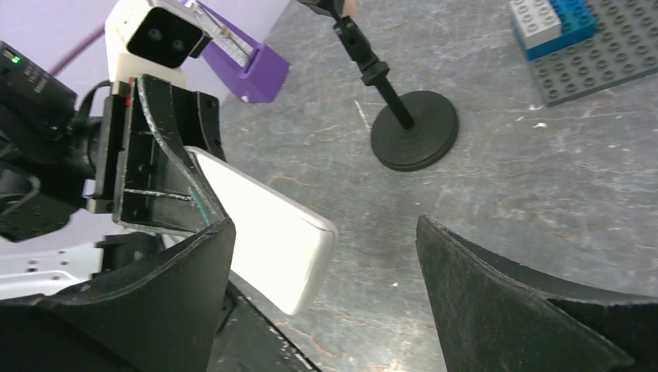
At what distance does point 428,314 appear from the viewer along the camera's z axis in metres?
0.34

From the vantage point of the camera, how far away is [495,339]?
0.08 m

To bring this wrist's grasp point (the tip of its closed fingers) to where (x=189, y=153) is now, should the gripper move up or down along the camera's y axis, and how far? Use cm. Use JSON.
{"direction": "up", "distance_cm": 3.9}

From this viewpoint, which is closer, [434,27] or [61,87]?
[61,87]

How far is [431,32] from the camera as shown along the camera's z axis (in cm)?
49.5

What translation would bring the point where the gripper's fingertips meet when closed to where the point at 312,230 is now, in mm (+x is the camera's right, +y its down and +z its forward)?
(-6, 5, 21)

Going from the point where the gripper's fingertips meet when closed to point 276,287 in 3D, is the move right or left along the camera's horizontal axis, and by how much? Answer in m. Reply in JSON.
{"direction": "left", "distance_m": 0.025}

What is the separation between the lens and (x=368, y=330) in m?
0.36

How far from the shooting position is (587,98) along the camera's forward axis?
0.34m

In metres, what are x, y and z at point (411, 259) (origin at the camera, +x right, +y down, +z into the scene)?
(0.093, 0.081, 0.371)

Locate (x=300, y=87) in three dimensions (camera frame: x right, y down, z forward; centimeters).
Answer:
(-4.8, -18.0, 60.6)

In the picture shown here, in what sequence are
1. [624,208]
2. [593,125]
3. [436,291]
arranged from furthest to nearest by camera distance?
1. [593,125]
2. [624,208]
3. [436,291]

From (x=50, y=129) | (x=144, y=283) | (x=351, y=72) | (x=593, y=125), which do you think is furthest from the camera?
(x=351, y=72)

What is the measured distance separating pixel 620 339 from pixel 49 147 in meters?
0.34

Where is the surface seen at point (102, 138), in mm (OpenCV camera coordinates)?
(-149, -32, 221)

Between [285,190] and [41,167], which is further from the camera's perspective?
[285,190]

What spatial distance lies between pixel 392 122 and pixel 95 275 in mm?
405

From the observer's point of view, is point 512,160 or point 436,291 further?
point 512,160

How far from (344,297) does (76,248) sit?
0.33 m

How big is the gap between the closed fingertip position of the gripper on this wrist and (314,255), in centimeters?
2.7

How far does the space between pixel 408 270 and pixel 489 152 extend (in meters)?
0.16

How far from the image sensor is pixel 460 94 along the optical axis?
1.397 ft

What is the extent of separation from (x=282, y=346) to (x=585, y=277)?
325 millimetres

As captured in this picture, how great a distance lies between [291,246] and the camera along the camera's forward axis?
0.576 ft

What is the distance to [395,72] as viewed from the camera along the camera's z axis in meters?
0.50

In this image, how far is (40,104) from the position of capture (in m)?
0.24

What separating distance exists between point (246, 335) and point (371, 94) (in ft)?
1.26
